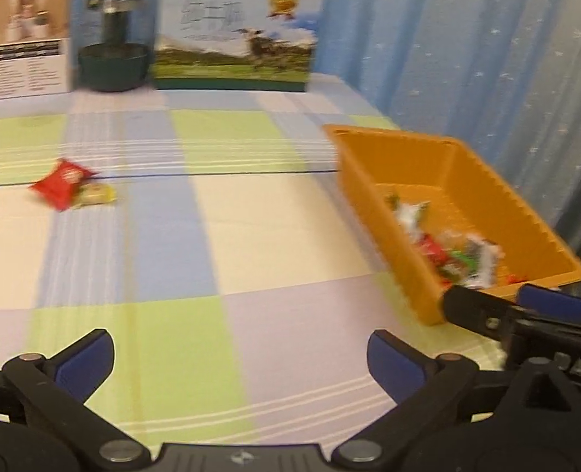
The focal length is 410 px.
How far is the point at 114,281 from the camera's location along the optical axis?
0.303 m

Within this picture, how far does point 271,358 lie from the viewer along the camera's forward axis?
0.284 metres

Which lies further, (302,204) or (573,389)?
(302,204)

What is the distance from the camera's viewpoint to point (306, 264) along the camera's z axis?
369 mm

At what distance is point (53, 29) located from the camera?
0.484 meters

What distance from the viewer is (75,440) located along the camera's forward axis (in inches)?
2.24

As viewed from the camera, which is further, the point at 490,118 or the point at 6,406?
the point at 490,118

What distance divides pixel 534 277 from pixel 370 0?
0.695 meters

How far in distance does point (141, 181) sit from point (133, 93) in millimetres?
263

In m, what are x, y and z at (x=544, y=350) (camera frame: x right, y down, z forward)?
(0.107, 0.047, 0.142)

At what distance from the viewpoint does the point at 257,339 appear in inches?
11.59

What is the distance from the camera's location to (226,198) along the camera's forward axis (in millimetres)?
420

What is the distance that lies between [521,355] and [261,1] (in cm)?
62.3

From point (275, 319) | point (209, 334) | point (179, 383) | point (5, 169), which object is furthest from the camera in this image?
point (5, 169)

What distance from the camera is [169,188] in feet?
1.345

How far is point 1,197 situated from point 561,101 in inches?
49.40

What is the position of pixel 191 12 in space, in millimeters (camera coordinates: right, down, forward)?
(-145, -348, 555)

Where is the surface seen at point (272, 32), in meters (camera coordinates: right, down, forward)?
(-0.023, -0.338, 0.623)

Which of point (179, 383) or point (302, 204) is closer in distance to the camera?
point (179, 383)

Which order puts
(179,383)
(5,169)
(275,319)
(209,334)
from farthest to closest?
(5,169) > (275,319) > (209,334) > (179,383)

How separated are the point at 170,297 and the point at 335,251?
163mm

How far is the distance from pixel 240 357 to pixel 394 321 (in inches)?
5.39

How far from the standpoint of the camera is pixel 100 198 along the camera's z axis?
14.43 inches
